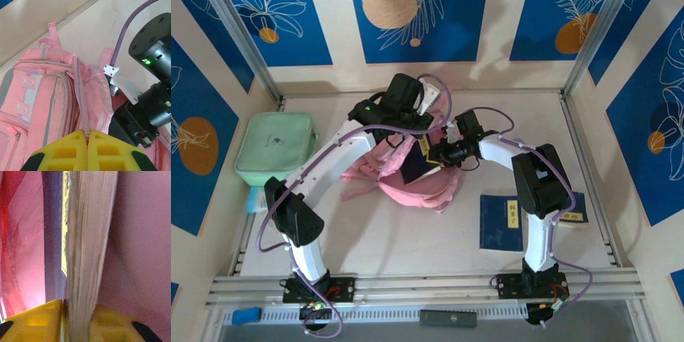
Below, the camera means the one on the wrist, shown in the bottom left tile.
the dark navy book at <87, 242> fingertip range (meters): 0.052
